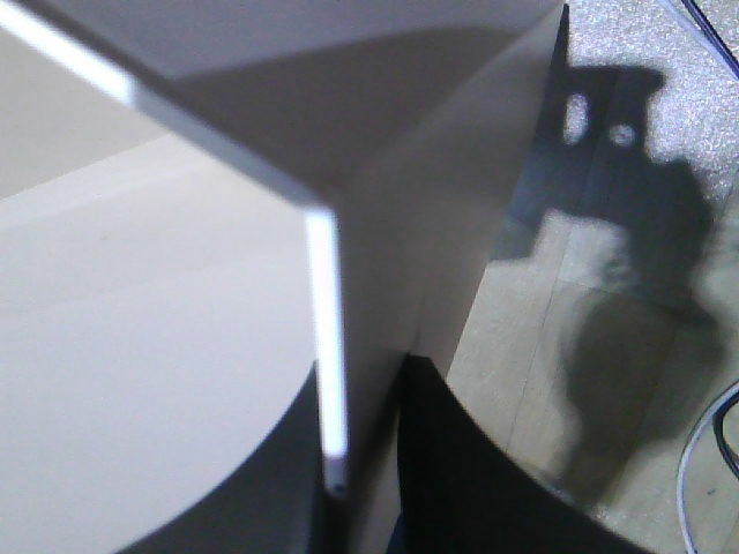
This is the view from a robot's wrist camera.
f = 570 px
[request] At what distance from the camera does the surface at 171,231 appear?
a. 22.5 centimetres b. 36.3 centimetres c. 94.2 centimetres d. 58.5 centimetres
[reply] b
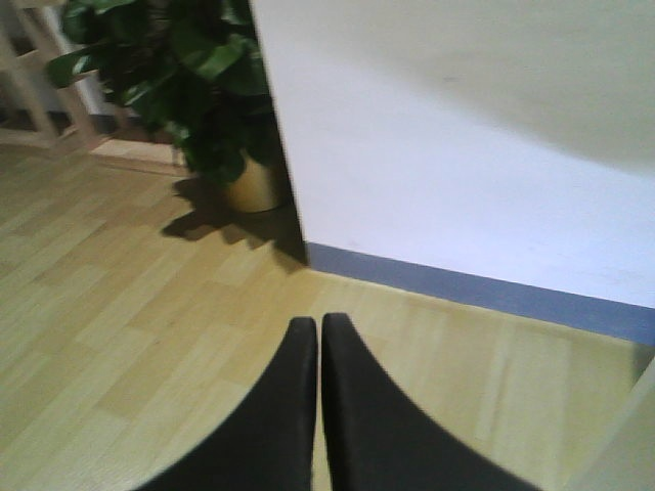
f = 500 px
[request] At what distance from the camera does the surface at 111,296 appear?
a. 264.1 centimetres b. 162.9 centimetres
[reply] b
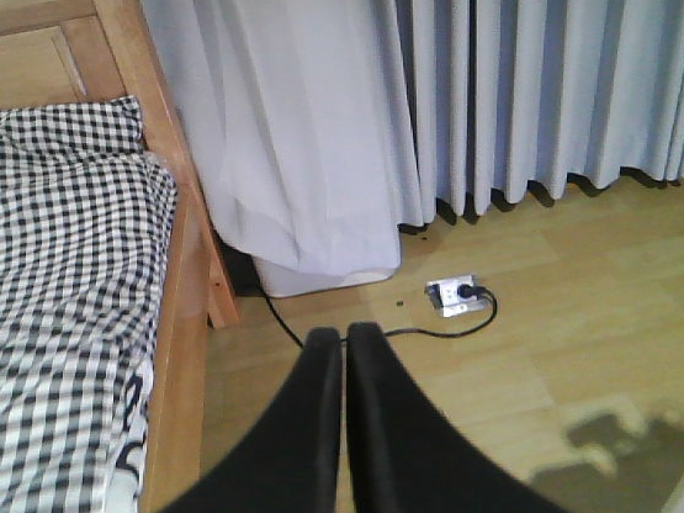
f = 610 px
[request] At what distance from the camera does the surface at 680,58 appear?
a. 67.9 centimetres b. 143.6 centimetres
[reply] b
